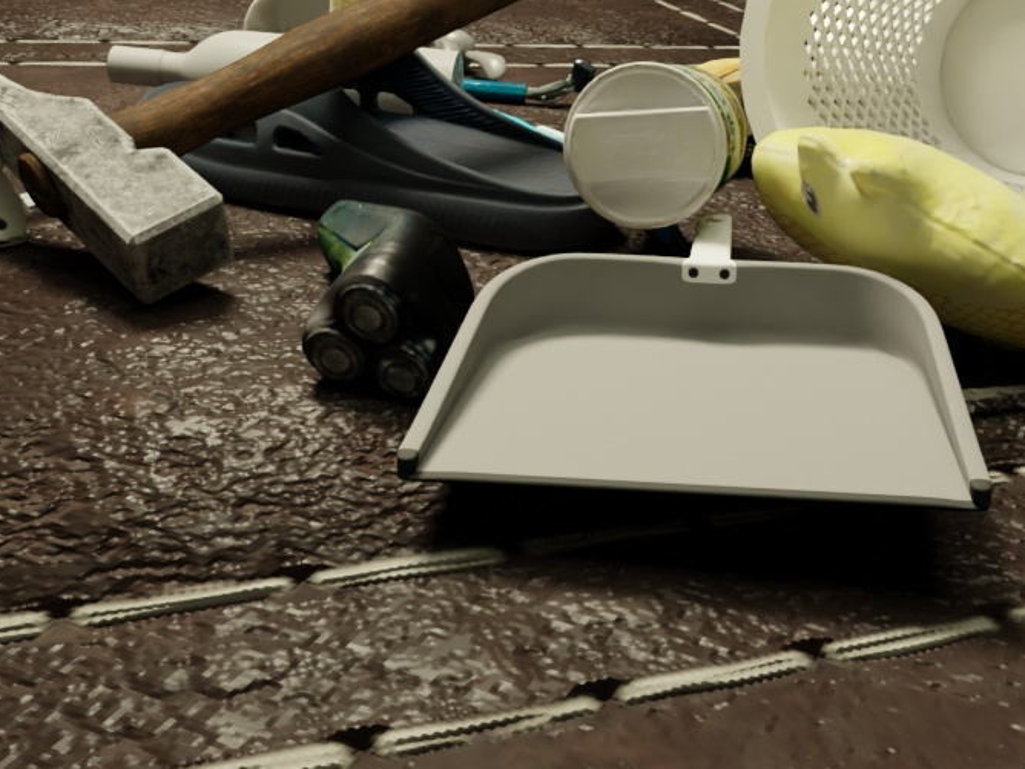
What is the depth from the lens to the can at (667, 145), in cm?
62.1
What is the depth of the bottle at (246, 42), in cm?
80.2
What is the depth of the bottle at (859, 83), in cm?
98.6
